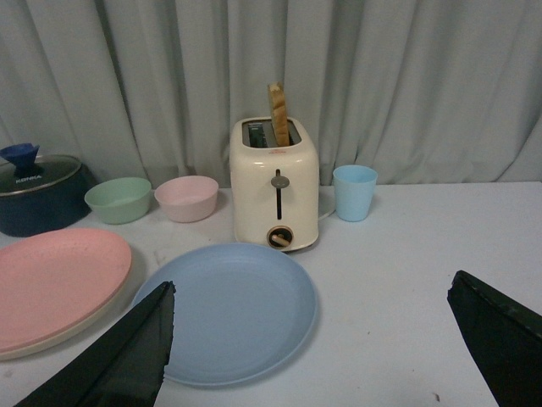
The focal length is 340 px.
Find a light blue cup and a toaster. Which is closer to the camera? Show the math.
Light blue cup: pixel (354, 199), depth ≈ 58.0 cm
Toaster: pixel (275, 180), depth ≈ 44.8 cm
Compare the depths: 44.8 < 58.0
Answer: toaster
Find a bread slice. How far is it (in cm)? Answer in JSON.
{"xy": [275, 92], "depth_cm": 49.8}
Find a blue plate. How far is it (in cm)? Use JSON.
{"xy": [246, 298], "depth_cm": 44.4}
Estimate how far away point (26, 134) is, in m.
0.639
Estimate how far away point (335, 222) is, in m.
0.606
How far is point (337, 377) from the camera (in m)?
0.350
